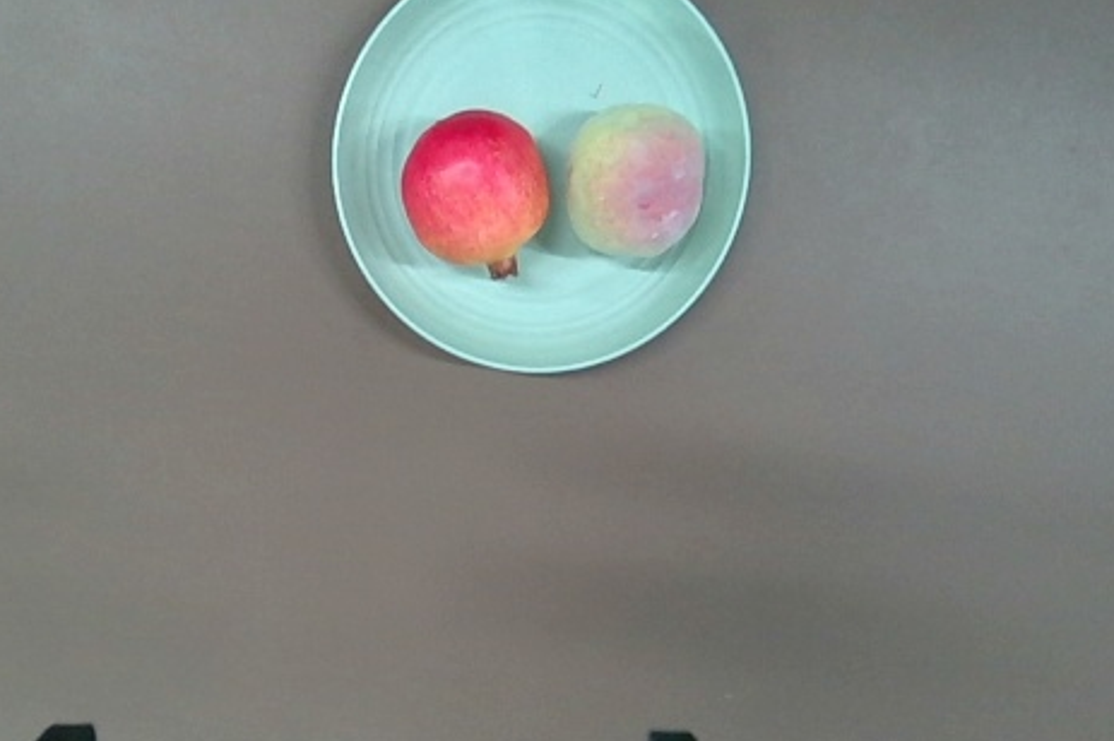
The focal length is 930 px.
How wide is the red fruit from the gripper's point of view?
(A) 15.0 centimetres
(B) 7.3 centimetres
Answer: B
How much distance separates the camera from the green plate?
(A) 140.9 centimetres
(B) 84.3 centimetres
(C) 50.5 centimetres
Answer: C
